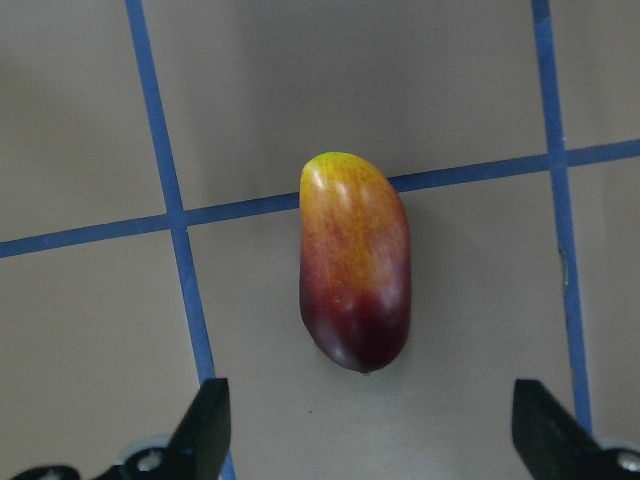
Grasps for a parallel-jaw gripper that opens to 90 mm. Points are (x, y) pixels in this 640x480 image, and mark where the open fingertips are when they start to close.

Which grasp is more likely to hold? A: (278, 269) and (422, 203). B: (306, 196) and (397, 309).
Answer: A

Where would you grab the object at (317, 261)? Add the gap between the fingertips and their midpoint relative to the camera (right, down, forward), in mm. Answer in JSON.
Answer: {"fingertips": [[282, 260], [426, 261]], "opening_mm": 82, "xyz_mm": [15, 13, 268]}

